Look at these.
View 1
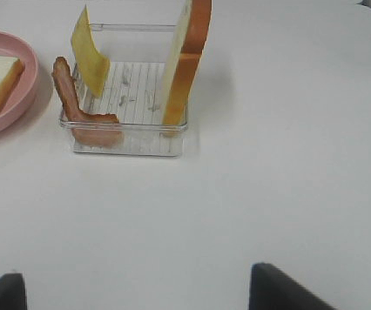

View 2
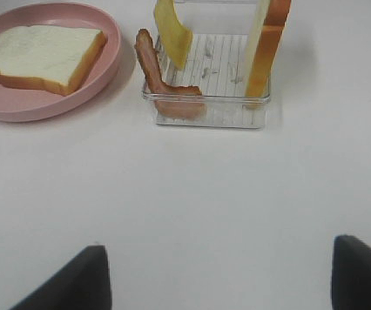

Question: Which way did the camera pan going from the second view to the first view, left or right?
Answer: right

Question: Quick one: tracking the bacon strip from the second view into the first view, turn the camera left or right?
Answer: left

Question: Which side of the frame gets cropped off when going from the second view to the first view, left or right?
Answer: left

